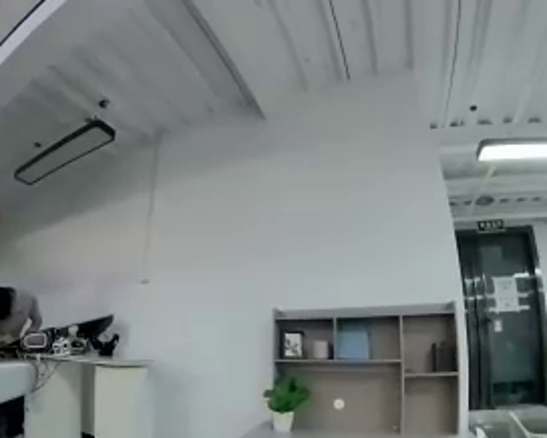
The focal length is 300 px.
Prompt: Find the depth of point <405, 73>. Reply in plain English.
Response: It's 2.11 m away.

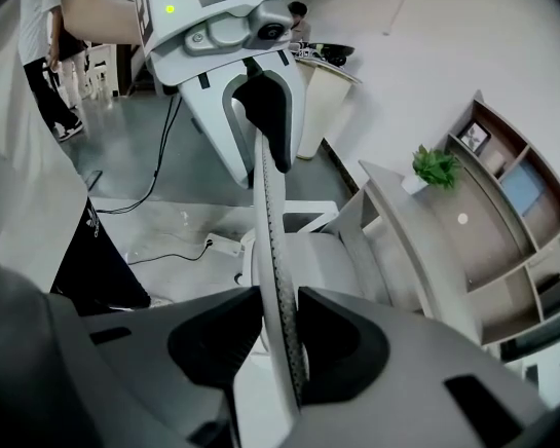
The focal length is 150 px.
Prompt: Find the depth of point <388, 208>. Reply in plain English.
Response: It's 0.52 m away.

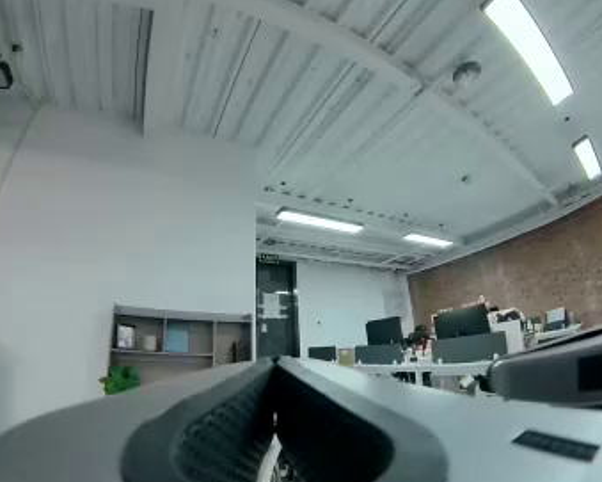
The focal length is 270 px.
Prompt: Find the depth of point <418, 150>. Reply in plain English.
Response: It's 2.76 m away.

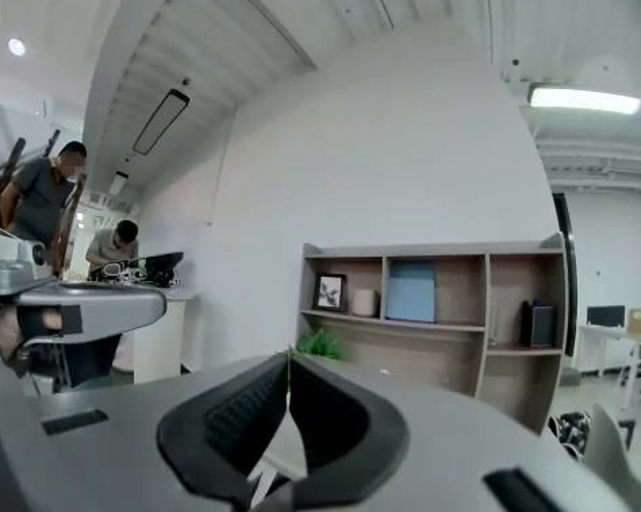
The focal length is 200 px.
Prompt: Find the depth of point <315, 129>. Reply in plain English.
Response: It's 1.14 m away.

